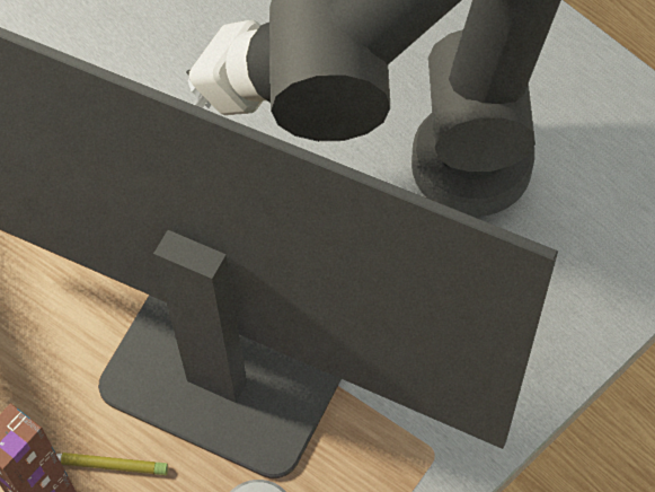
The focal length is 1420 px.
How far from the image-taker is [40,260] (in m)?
1.497

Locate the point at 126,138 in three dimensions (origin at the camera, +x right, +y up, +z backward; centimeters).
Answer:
(-15.3, 8.2, -108.5)

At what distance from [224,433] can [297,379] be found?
0.091m

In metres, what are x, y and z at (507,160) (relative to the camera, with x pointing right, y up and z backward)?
(0.182, 0.086, -1.434)

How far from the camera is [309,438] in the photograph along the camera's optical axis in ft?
4.552

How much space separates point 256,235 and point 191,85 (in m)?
0.276

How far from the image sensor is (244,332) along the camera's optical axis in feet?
4.300

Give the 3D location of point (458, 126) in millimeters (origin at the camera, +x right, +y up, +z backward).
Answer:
(127, 115, -1377)

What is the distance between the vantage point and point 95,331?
4.777ft

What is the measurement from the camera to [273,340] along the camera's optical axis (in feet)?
4.245

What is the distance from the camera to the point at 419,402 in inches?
49.56

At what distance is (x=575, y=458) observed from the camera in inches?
85.08

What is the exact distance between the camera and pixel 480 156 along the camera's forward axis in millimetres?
1425

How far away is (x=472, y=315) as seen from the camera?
106.9cm
